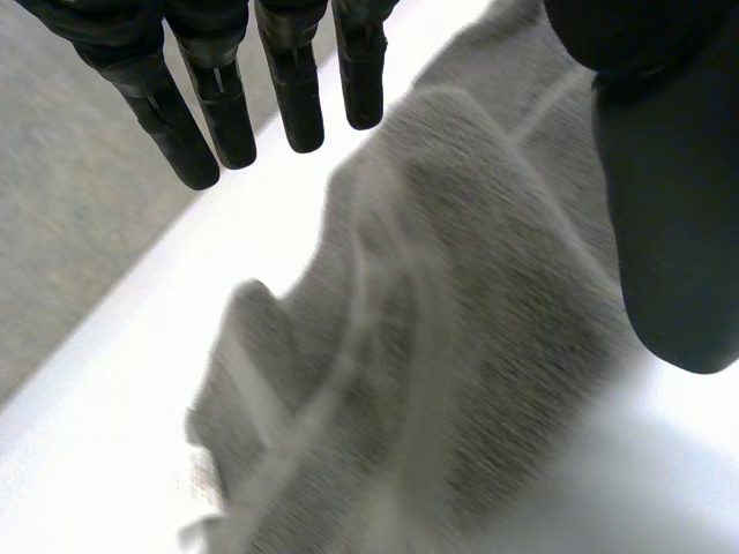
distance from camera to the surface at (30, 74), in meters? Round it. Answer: approx. 0.56m
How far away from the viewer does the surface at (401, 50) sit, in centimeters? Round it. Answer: approx. 62cm
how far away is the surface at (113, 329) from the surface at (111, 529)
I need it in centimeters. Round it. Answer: approx. 30cm
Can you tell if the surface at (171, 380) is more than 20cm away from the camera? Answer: yes
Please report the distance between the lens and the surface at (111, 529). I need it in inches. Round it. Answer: approx. 12in
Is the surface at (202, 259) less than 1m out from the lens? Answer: yes
